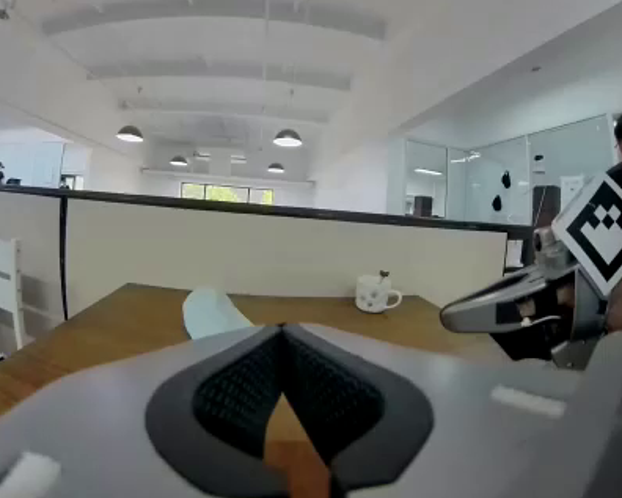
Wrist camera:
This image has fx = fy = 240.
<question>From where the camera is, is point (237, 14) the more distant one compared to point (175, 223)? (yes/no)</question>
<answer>Yes</answer>
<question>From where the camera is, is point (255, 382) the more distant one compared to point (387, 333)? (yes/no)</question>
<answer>No</answer>
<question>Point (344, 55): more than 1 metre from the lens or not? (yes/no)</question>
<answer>Yes</answer>
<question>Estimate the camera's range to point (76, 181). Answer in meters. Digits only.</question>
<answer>3.36</answer>
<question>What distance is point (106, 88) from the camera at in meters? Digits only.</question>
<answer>2.98</answer>
